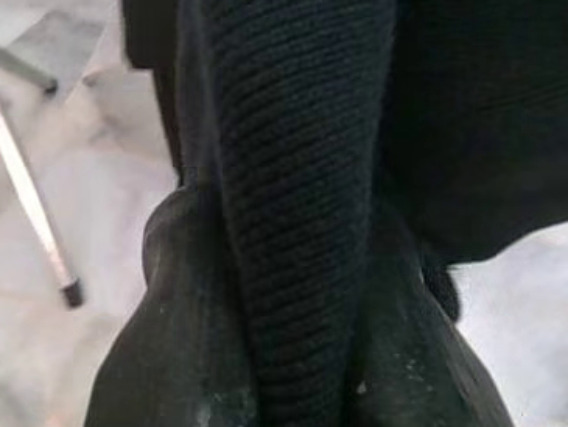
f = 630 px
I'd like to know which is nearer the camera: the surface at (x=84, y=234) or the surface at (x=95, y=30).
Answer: The surface at (x=84, y=234)
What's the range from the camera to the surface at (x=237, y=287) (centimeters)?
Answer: 6 centimeters
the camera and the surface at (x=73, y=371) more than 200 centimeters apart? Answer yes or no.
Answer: No
